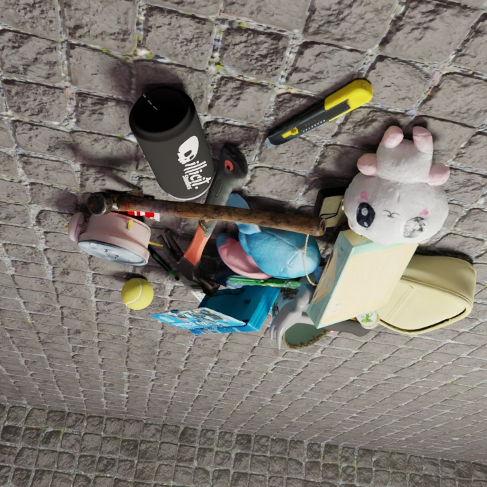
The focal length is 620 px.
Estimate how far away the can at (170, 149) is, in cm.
78.3
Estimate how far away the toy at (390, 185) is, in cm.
81.8
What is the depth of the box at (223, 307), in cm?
112.7
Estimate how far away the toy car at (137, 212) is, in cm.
98.8
